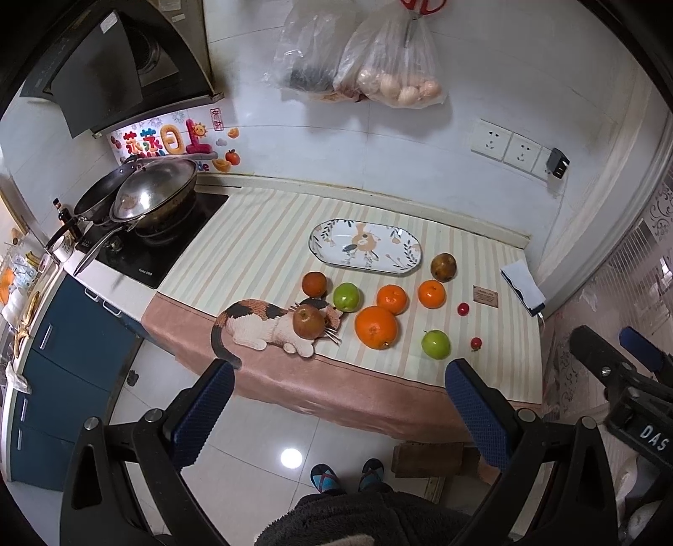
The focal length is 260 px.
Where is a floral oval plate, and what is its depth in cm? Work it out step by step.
Location: (349, 243)
Edges: (309, 237), (421, 254)
Apparent size = √((421 - 309)² + (254 - 237)²) = 113 px
Physical size ≈ 28.0 cm
Distance = focal length × physical size / apparent size = 260 × 28.0 / 113 = 64.4 cm
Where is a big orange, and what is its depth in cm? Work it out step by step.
Location: (374, 323)
Edges: (360, 311), (392, 342)
Apparent size = √((392 - 360)² + (342 - 311)²) = 45 px
Physical size ≈ 8.6 cm
Distance = focal length × physical size / apparent size = 260 × 8.6 / 45 = 49.7 cm
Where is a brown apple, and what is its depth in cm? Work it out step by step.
Location: (307, 321)
Edges: (308, 304), (308, 339)
Apparent size = 339 - 304 = 35 px
Physical size ≈ 6.7 cm
Distance = focal length × physical size / apparent size = 260 × 6.7 / 35 = 49.8 cm
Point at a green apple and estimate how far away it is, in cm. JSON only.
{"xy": [435, 344], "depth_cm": 46.2}
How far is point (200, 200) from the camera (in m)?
0.766
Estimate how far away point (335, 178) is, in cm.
70.8
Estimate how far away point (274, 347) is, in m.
0.487
